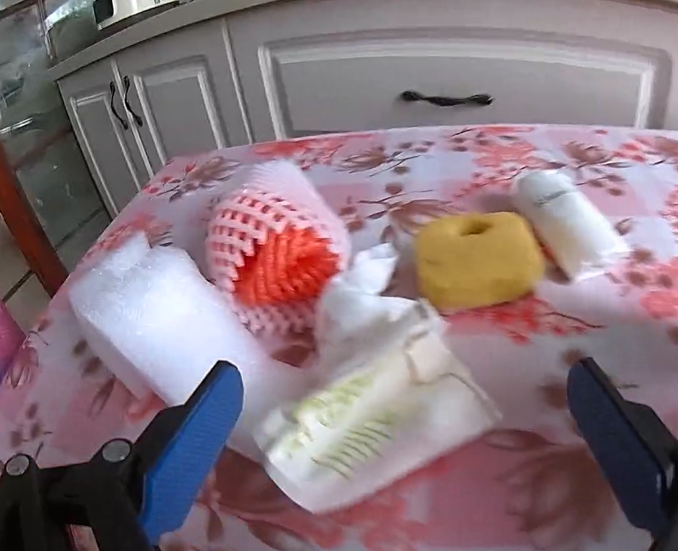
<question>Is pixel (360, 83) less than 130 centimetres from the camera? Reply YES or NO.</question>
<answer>YES</answer>
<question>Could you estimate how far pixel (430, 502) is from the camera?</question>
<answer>14.8 centimetres</answer>
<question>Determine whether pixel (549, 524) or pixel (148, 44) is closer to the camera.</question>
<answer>pixel (549, 524)</answer>
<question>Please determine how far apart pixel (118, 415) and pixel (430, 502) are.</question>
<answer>18.0 centimetres</answer>
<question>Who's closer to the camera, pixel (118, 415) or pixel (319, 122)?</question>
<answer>pixel (118, 415)</answer>
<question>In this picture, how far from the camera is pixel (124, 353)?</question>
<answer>15.0 centimetres</answer>
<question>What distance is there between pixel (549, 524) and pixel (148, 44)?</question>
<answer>92.9 centimetres</answer>
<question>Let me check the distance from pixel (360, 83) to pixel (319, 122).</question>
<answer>10.7 centimetres</answer>
